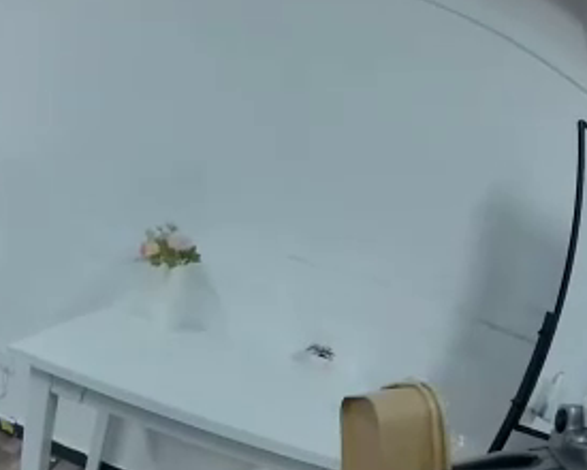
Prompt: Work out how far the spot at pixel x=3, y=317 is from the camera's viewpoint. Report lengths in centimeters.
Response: approx. 88.6 centimeters

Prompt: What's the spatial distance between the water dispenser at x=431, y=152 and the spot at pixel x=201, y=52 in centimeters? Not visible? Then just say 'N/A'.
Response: N/A

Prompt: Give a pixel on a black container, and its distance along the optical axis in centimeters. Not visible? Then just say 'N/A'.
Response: N/A

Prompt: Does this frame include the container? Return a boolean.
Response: true

